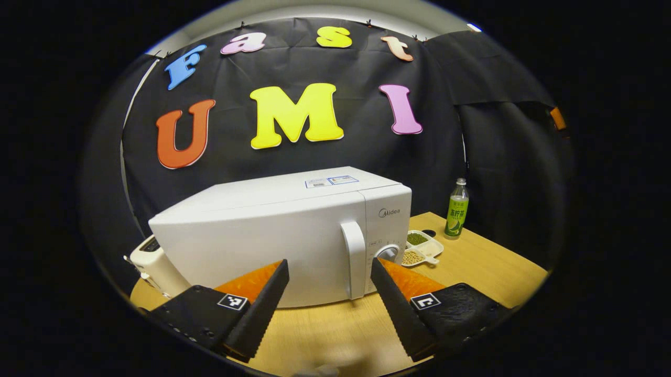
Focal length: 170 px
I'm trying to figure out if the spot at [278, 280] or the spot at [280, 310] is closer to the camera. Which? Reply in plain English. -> That's the spot at [278, 280].
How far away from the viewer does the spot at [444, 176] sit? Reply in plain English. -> The camera is 0.69 meters from the spot at [444, 176].
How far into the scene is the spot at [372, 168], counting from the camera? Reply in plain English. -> Looks like 0.64 meters.
